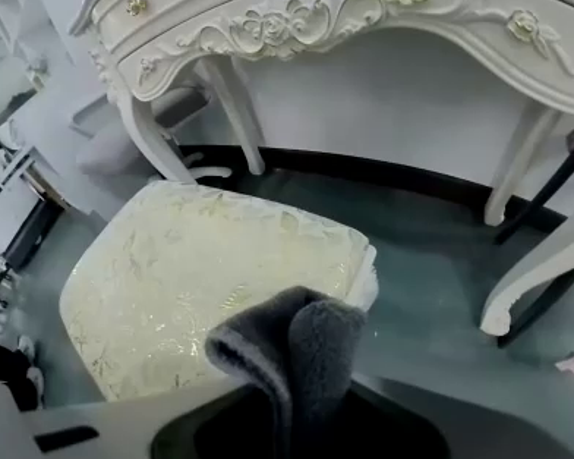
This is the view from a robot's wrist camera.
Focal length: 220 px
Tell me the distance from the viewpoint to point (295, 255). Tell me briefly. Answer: Depth: 6.8 inches.
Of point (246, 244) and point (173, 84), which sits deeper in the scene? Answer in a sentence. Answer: I'd go with point (173, 84).
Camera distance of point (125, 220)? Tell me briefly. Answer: Maybe 10.5 inches.
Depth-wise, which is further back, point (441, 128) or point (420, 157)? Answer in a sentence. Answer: Point (420, 157) is the farther one.
